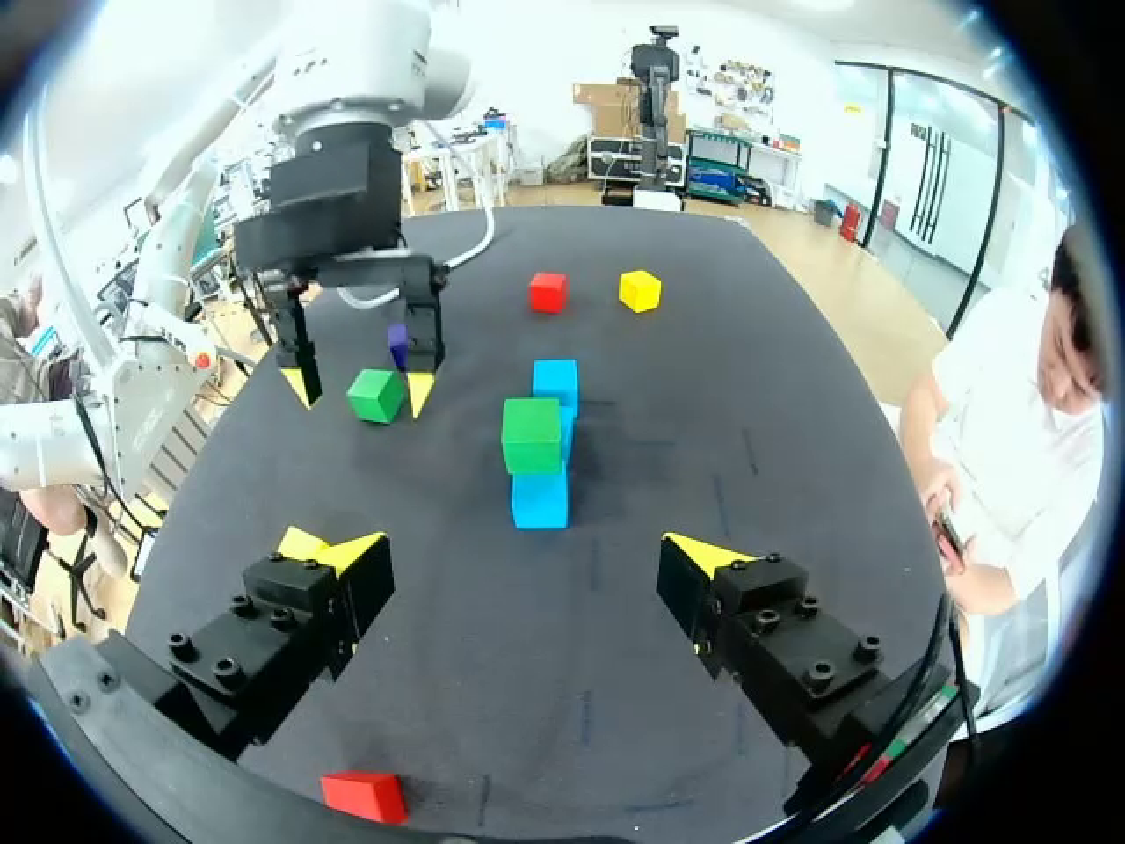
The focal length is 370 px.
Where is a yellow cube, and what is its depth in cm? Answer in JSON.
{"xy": [638, 291], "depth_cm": 34.1}
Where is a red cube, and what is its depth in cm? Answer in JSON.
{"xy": [549, 285], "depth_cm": 34.4}
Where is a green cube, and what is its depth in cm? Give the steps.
Pixel: (533, 421)
Edge pixels: (532, 398), (532, 473)
Size in the image = 473 − 398 = 75 px
Real size ≈ 4.0 cm
Depth = focal length × real size / size in the image = 370 × 4.0 / 75 = 19.7 cm
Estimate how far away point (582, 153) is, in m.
3.305
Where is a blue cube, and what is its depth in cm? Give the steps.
Pixel: (556, 377)
Edge pixels: (533, 385), (577, 385)
Size in the image = 577 − 533 = 44 px
Real size ≈ 3.0 cm
Depth = focal length × real size / size in the image = 370 × 3.0 / 44 = 25.2 cm
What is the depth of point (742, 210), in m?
3.075
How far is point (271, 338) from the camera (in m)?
1.377
